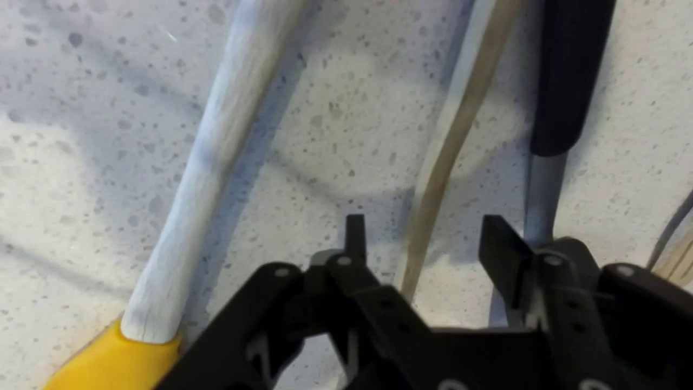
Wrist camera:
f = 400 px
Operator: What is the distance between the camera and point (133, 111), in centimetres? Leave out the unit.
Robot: 15.7
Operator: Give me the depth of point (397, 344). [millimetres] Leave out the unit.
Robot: 82
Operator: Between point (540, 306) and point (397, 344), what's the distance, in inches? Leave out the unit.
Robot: 1.6
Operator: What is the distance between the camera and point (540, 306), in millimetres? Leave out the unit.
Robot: 99
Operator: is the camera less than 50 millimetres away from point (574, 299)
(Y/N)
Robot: N
